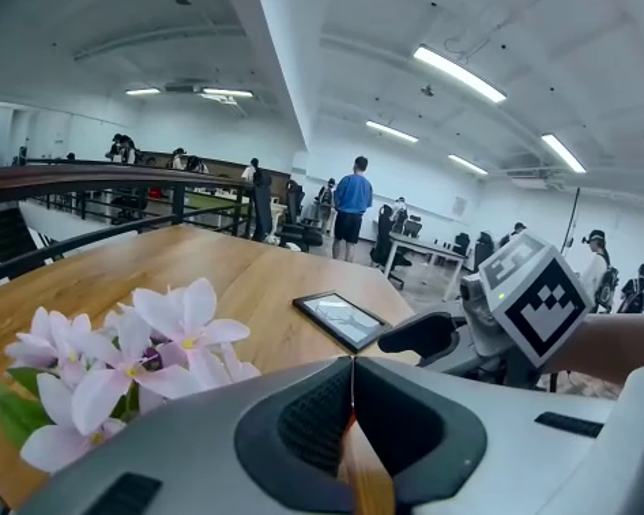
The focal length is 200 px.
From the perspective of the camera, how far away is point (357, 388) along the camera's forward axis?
9.3 cm

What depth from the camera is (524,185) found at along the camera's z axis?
3.790 meters

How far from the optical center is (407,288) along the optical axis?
10.422 ft

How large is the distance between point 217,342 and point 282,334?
0.283 meters

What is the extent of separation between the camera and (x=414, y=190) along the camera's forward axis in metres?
5.430

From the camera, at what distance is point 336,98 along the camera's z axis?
411.4 cm

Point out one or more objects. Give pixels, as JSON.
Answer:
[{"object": "flowers", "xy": [132, 356]}]

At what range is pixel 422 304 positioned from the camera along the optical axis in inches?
103.14

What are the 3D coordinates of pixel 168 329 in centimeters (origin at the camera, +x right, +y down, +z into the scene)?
(-8.8, 3.9, 10.1)

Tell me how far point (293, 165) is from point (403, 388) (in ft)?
19.616

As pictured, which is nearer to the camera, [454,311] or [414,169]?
[454,311]

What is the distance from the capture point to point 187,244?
2.318 feet

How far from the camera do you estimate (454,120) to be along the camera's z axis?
3.432m

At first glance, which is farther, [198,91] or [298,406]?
[198,91]

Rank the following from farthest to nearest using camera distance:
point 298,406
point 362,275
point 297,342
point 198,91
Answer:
point 198,91, point 362,275, point 297,342, point 298,406

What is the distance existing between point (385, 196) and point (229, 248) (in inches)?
215.97

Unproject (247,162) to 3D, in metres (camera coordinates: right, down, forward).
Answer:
(-2.118, -2.614, 5.381)

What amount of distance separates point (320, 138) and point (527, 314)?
6.157 m
